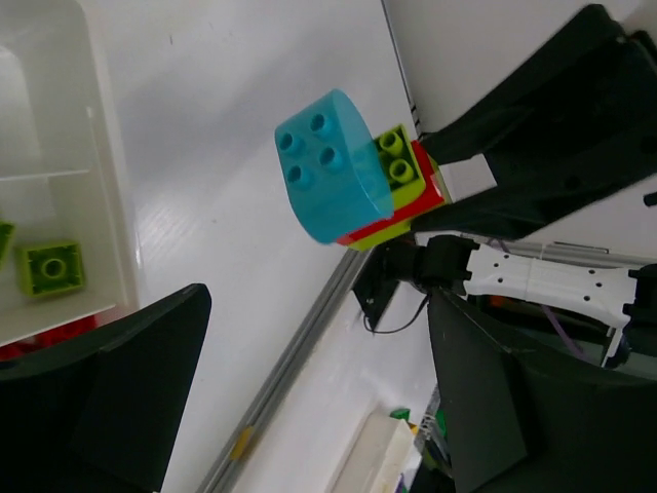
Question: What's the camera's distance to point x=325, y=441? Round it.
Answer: 61cm

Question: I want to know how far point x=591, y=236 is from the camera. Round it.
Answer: 79cm

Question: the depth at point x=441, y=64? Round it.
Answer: 68cm

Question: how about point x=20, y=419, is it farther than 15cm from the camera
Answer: nope

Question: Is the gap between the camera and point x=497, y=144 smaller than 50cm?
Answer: yep

